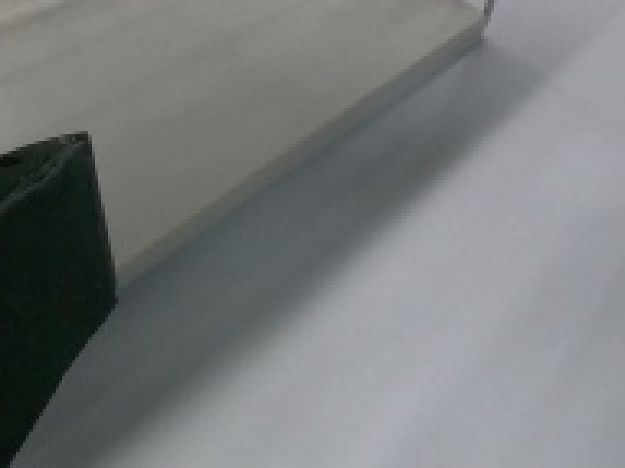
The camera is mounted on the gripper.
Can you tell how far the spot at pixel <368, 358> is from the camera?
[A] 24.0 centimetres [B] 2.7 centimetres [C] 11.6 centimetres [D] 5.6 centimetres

A

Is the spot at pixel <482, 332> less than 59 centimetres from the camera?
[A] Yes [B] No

A

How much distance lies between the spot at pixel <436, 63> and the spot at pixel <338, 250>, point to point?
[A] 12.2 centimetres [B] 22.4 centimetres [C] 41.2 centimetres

A

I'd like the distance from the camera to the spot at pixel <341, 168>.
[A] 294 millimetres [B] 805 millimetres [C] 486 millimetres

A

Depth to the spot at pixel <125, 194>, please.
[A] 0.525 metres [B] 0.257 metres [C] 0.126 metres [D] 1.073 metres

B

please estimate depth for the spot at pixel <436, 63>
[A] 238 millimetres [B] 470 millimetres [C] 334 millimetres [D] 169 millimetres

C

